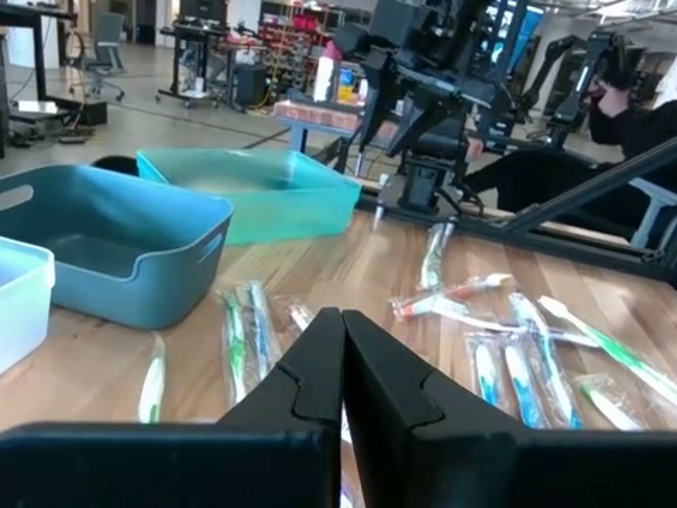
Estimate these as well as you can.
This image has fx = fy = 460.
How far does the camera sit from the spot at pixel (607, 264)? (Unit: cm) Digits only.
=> 69.7
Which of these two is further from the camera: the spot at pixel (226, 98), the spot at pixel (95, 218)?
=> spot at pixel (226, 98)
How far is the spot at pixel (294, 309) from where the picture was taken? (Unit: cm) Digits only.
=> 42.8
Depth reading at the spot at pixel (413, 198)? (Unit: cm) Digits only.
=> 72.5
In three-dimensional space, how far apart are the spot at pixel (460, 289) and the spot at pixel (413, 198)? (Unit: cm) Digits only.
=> 23.4
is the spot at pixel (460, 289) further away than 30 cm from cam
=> yes
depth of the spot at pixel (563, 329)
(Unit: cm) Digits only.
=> 49.0
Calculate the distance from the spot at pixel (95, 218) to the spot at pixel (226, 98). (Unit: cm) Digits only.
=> 506.9
